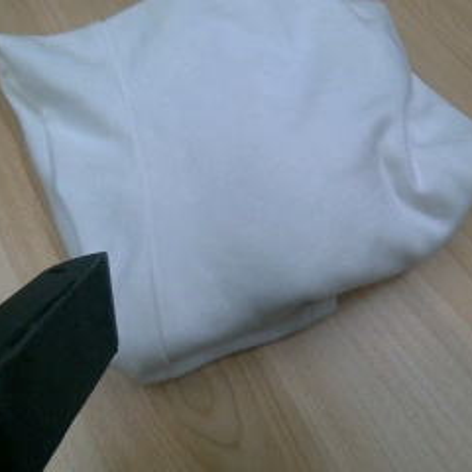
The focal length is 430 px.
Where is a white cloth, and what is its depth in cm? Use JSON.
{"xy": [258, 162], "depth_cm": 14.3}
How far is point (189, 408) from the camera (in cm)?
14.1
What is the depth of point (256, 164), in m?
0.143
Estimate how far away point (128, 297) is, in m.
0.128
